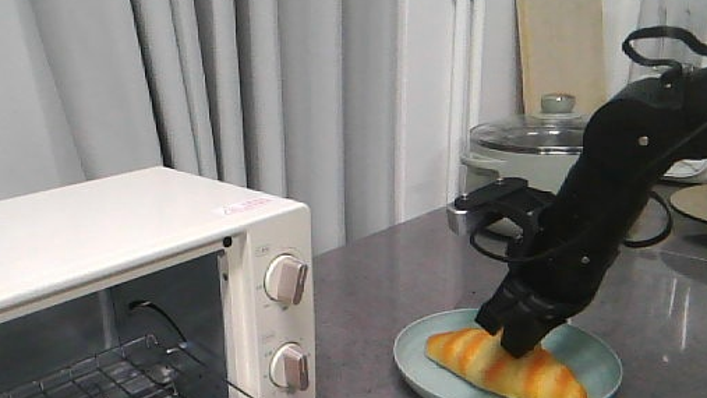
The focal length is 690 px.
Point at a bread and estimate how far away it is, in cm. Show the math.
Location: (506, 367)
Edges: (427, 343), (586, 392)
Size in the image = sqrt((586 - 427)^2 + (392 - 343)^2) = 166 px
Real size: about 14.8 cm
Distance = focal length * real size / size in the image = 690 * 14.8 / 166 = 61.5 cm
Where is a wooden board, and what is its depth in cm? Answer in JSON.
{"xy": [559, 28], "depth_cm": 121.6}
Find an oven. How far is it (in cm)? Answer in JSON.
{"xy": [31, 250], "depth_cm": 44.3}
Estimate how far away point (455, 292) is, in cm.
83.8
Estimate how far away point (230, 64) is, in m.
0.83
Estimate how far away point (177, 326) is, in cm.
57.4
